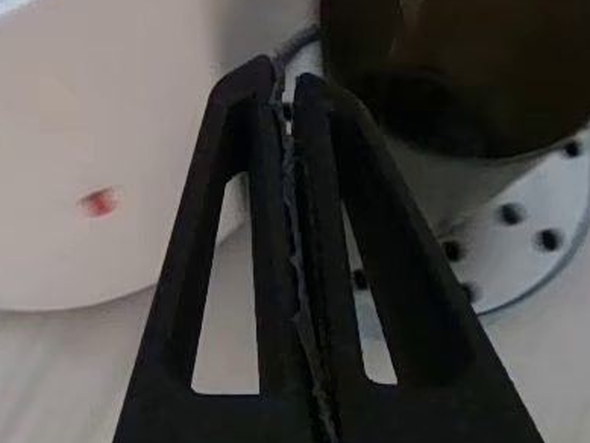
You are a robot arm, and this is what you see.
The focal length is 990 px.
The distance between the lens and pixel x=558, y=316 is 39.4cm.
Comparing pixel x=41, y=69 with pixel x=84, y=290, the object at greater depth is pixel x=84, y=290.
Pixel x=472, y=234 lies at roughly 35.7cm from the camera.
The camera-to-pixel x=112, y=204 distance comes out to 27.4cm.
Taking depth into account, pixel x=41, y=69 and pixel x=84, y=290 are 17.4cm apart.
